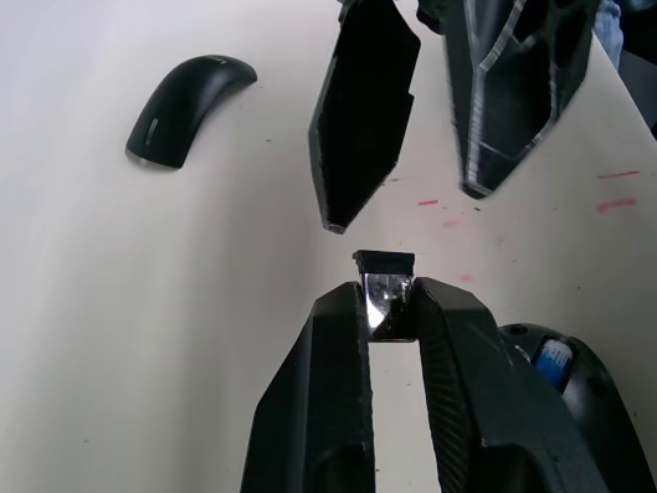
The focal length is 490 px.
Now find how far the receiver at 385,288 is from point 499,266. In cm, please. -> ~16.7 centimeters
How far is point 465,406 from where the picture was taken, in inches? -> ~2.4 inches
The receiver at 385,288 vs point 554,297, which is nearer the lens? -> the receiver at 385,288
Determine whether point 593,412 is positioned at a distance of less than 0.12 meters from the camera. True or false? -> false
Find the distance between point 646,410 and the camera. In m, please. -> ~0.201 meters
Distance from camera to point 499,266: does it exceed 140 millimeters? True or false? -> true
